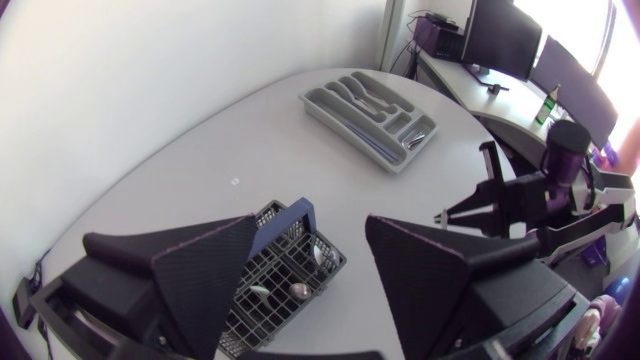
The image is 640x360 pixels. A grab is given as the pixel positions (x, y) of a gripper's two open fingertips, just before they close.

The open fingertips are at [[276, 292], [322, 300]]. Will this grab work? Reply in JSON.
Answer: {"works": false, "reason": "blocked"}

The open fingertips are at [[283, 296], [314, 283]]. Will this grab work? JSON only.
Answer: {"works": true}

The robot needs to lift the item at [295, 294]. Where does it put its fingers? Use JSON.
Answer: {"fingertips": [[284, 303], [315, 282]]}

